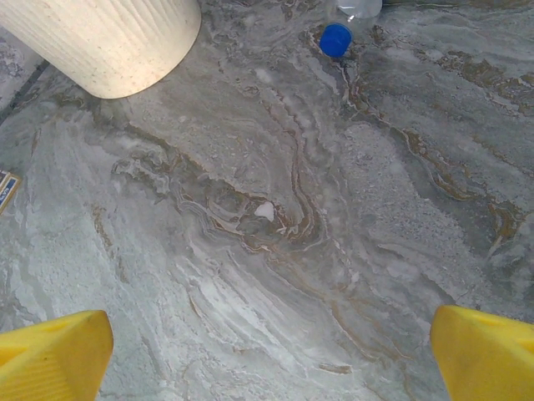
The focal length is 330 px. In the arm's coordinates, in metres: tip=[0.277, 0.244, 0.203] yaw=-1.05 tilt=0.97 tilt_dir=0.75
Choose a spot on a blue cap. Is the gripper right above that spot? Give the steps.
Blue cap: pixel (336, 38)
Spot straight below the gripper: (349, 352)
Error right in the picture ≈ 0.031 m (measured parallel to the ground, though from here the point appears left of the landing spot)
Error up in the picture ≈ 0.293 m
Picture right, in the arm's axes = (cos(yaw), sin(yaw)) = (cos(-1.05), sin(-1.05)) = (0.498, -0.867)
Picture up, in the arm's axes = (-sin(yaw), cos(yaw)) = (0.867, 0.498)
Move = error right × picture right + error up × picture up = 0.031 × (0.498, -0.867) + 0.293 × (0.867, 0.498) = (0.269, 0.119) m
Goal = tip + move = (0.277, 0.244) + (0.269, 0.119) = (0.546, 0.363) m
Length of the move = √(0.269² + 0.119²) = 0.294 m
Lined up (within 0.02 m)? 0.294 ≥ 0.02, so no
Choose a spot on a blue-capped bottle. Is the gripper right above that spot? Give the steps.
Blue-capped bottle: pixel (349, 16)
Spot straight below the gripper: (349, 352)
Error right in the picture ≈ 0.048 m
Error up in the picture ≈ 0.331 m
Picture right, in the arm's axes = (cos(yaw), sin(yaw)) = (cos(-1.05), sin(-1.05)) = (0.498, -0.867)
Picture up, in the arm's axes = (-sin(yaw), cos(yaw)) = (0.867, 0.498)
Move = error right × picture right + error up × picture up = 0.048 × (0.498, -0.867) + 0.331 × (0.867, 0.498) = (0.311, 0.123) m
Goal = tip + move = (0.277, 0.244) + (0.311, 0.123) = (0.588, 0.367) m
Length of the move = √(0.311² + 0.123²) = 0.334 m
Lined up (within 0.02 m)? 0.334 ≥ 0.02, so no
